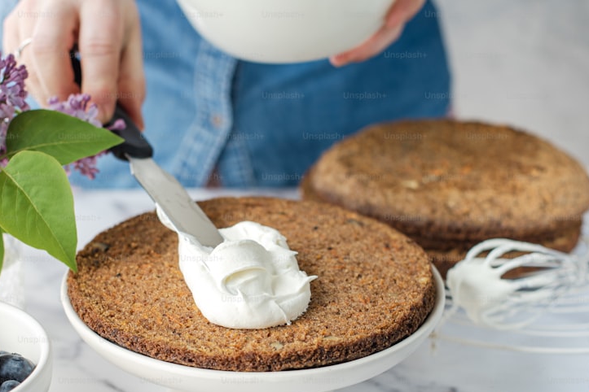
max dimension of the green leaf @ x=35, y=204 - 0.068 meters.
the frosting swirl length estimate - 0.091 meters.
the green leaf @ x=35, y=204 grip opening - 0.043 meters.
